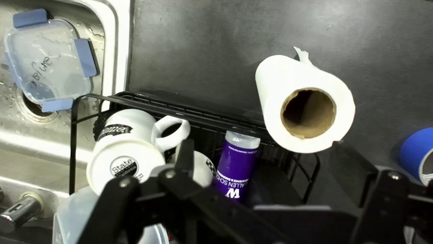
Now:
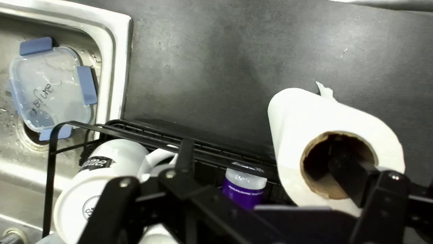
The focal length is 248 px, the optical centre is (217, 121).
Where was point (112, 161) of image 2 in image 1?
[130, 128]
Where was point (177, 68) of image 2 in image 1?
[177, 43]
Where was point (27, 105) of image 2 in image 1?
[25, 78]
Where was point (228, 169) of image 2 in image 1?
[227, 132]
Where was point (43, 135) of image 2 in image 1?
[46, 106]
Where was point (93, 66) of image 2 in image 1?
[90, 38]
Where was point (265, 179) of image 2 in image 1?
[258, 140]
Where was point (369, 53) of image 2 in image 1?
[349, 29]
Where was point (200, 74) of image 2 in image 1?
[199, 49]
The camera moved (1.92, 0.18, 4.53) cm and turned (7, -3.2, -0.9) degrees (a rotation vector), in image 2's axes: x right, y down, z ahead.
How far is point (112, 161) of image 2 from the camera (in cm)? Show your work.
Same point in image 1: (130, 128)
Lens distortion: small
Without the rotation = (130, 128) rotated by (-7, 3.2, 0.9) degrees = (144, 157)
Disparity in x = 144 − 112 = 32 px
Pixels from centre = 144 − 217 = -73 px
Depth = (focal length × move right − pixels from centre × move ahead) / disparity = (248 × 1.92 − (-73) × 4.53) / 32 = (476.16 − (-330.69)) / 32 = 806.85 / 32 = 25.2 cm
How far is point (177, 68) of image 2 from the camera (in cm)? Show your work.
Same point in image 1: (177, 43)
Lens distortion: small
Without the rotation = (177, 43) rotated by (-7, 3.2, 0.9) degrees = (193, 75)
Disparity in x = 193 − 177 = 16 px
Pixels from centre = 193 − 217 = -24 px
Depth = (focal length × move right − pixels from centre × move ahead) / disparity = (248 × 1.92 − (-24) × 4.53) / 16 = (476.16 − (-108.72)) / 16 = 584.88 / 16 = 36.6 cm
